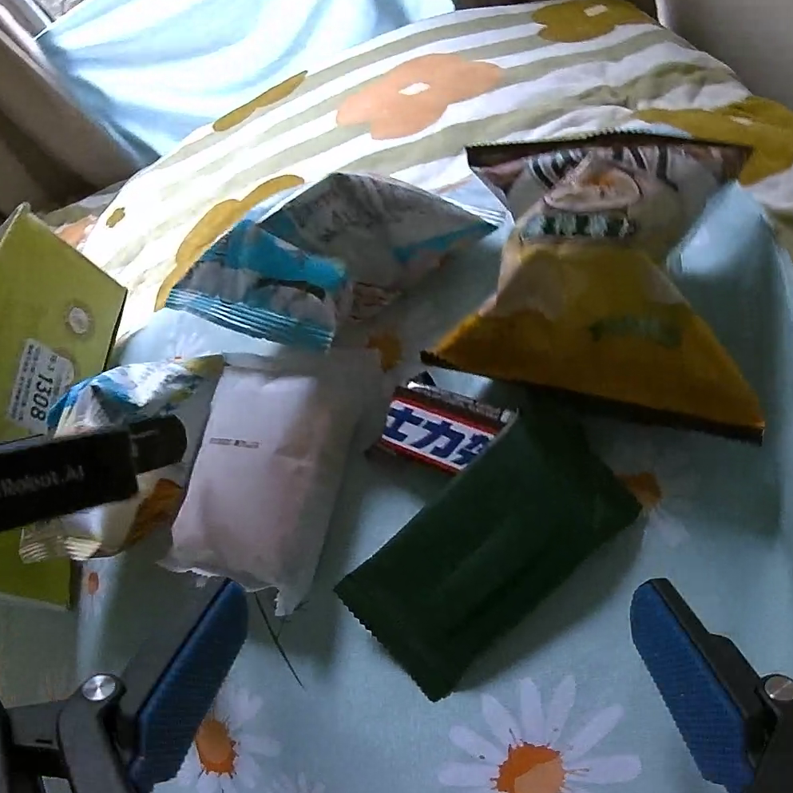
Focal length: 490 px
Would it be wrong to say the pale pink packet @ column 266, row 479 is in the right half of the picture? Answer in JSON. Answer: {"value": "yes"}
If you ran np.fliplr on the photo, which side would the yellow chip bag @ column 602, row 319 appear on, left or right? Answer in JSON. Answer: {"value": "left"}
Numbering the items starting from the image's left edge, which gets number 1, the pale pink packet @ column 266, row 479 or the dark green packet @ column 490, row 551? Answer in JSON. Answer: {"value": "the pale pink packet"}
